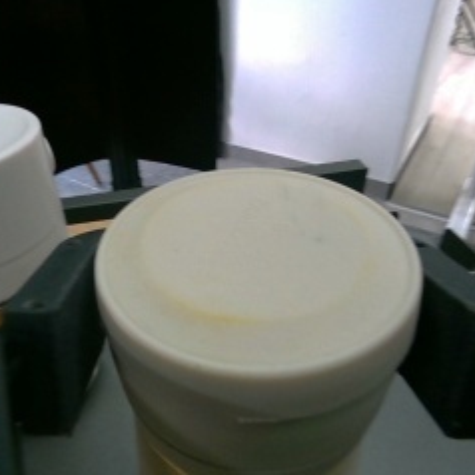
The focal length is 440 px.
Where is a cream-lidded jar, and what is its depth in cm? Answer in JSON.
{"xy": [258, 296], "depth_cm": 6.0}
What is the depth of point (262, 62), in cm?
179.1
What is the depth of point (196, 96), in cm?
143.9
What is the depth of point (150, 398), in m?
0.062
